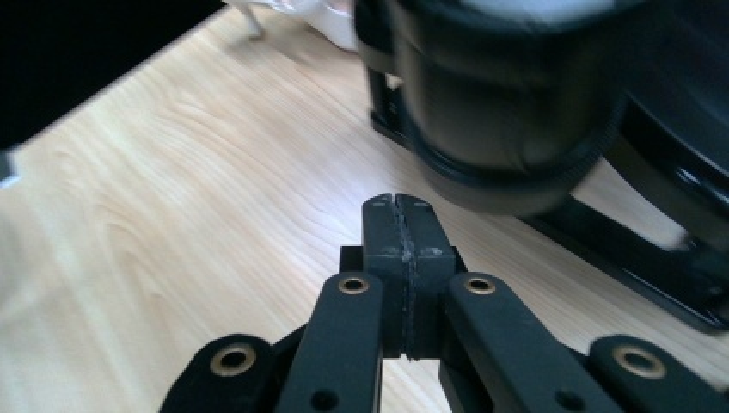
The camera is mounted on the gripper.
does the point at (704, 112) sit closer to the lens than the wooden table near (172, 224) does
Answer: Yes
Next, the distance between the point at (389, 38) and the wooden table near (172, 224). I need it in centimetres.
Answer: 22.2 centimetres
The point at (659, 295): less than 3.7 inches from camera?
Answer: No
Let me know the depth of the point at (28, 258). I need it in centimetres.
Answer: 30.9 centimetres
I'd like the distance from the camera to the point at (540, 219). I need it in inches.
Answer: 9.5 inches
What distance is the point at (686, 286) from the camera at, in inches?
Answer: 8.1 inches
